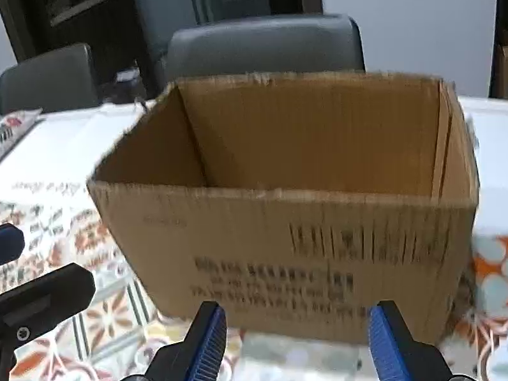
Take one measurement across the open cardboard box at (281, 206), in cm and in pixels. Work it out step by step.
Actual span ≈ 20.4 cm
Edges: (277, 334), (286, 73)
Apparent span = √((286 − 277)² + (334 − 73)²) = 261 px
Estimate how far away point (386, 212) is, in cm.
18.3
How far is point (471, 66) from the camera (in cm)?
123.8
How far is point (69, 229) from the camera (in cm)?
43.9
